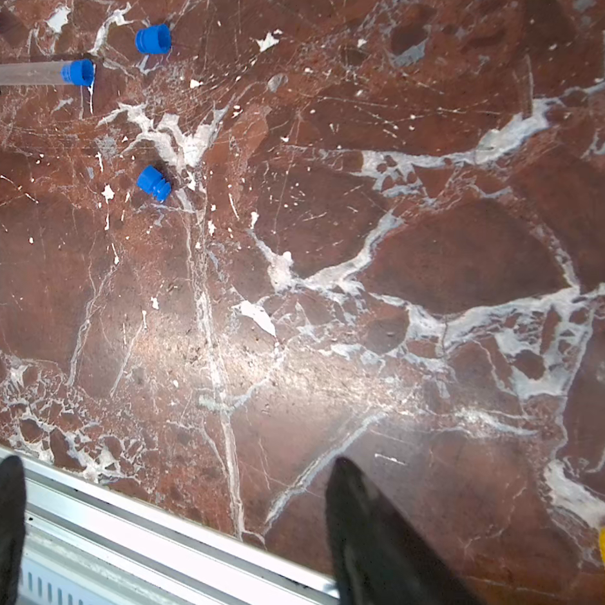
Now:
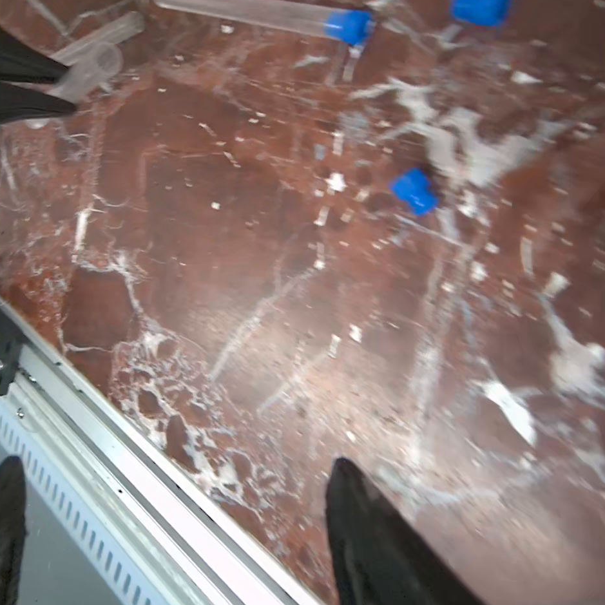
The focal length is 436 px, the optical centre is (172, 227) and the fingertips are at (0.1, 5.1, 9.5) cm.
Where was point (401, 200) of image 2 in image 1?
[149, 192]
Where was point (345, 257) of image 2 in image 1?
[131, 248]
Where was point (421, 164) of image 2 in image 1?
[154, 162]
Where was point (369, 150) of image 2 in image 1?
[122, 161]
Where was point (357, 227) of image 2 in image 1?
[132, 222]
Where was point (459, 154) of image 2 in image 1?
[176, 147]
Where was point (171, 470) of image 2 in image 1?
[64, 478]
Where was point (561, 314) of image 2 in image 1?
[262, 238]
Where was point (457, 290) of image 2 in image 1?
[204, 245]
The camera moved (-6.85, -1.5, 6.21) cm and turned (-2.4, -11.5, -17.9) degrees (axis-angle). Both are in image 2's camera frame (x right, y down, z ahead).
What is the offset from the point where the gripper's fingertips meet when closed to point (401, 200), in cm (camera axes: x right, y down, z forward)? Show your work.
Same point in image 1: (149, 192)
Lens distortion: small
With the camera's turn undone = (149, 192) rotated by (2.4, 11.5, 17.9) degrees = (251, 182)
Shift in x = 251 − 401 = -150 px
Pixels from centre = 251 − 172 = 79 px
Depth = (focal length × move right − pixels from centre × move ahead) / shift = (436 × (-6.85) − 79 × 6.21) / (-150) = (-2986.6 − 490.59) / (-150) = -3477.19 / (-150) = 23.2 cm
Right of the camera = (x − centre x) × depth / focal length = (401 − 172) × 23.2 / 436 = 12.2 cm
Down from the camera = (y − centre y) × depth / focal length = (200 − 227) × 23.2 / 436 = -1.4 cm
Offset = (right, down, depth) − fingertips = (12.2, -1.4, 23.2) − (0.1, 5.1, 9.5) = (12.1, -6.5, 13.7) cm
Between the fingers? no
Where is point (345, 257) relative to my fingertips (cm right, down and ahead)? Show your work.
Same point in image 1: (131, 248)
Lens distortion: small
With the camera's turn undone = (131, 248) rotated by (2.4, 11.5, 17.9) degrees = (216, 230)
Shift in x = 216 − 345 = -129 px
Pixels from centre = 216 − 172 = 44 px
Depth = (focal length × move right − pixels from centre × move ahead) / shift = (436 × (-6.85) − 44 × 6.21) / (-129) = (-2986.6 − 273.24) / (-129) = -3259.84 / (-129) = 25.3 cm
Right of the camera ≈ 10.1 cm
Down from the camera ≈ 1.6 cm
Offset = (right, down, depth) − fingertips = (10.1, 1.6, 25.3) − (0.1, 5.1, 9.5) = (10.0, -3.5, 15.8) cm
Between the fingers? no
